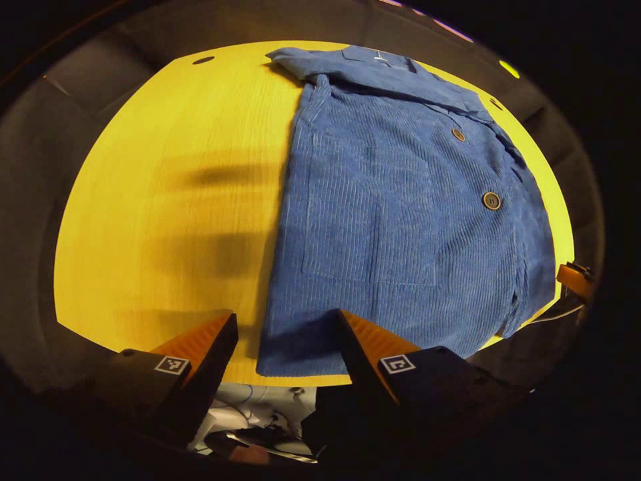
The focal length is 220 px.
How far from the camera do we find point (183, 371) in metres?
0.06

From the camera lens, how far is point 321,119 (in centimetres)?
19.0

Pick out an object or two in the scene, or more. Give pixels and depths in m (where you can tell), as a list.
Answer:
- blue corduroy jacket [396,200]: 0.172 m
- yellow wooden table [169,200]: 0.163 m
- floor [256,414]

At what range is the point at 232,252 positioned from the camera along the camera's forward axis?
0.516 feet

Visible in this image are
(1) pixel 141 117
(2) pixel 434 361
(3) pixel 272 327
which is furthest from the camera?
(1) pixel 141 117

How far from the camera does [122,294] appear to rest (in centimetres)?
13.7

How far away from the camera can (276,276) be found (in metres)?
0.15

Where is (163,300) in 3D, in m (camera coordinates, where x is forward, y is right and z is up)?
(0.142, -0.134, -0.060)

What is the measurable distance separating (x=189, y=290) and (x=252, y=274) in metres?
0.06

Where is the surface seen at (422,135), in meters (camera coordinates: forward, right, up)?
(0.198, 0.123, 0.134)

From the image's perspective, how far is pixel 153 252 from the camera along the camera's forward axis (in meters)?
0.15

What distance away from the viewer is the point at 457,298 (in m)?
0.15

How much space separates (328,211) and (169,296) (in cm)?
15.7

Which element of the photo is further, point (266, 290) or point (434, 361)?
point (266, 290)

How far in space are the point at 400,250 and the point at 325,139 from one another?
129 millimetres

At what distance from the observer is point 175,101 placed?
0.20 meters

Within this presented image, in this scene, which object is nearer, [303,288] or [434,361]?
[434,361]

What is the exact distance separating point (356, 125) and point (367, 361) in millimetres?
229
